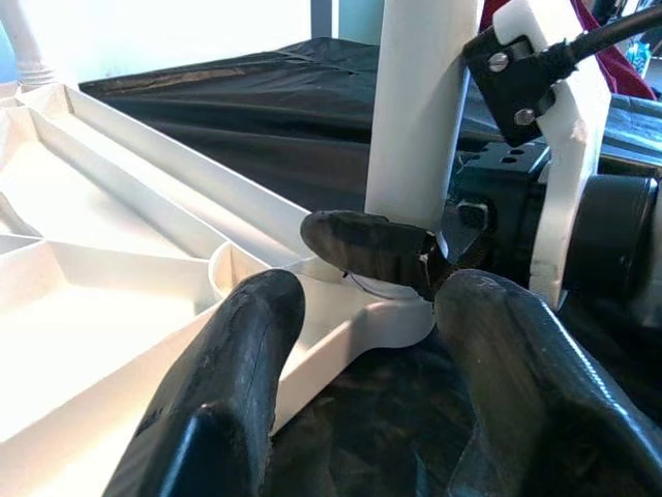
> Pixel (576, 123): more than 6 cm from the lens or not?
Yes
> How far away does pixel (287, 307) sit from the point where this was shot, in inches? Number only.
3.5
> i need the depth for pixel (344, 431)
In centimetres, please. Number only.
16.2
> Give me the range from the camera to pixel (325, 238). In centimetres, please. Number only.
17.9
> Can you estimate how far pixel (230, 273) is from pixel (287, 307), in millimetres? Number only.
123
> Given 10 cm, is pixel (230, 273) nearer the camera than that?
No
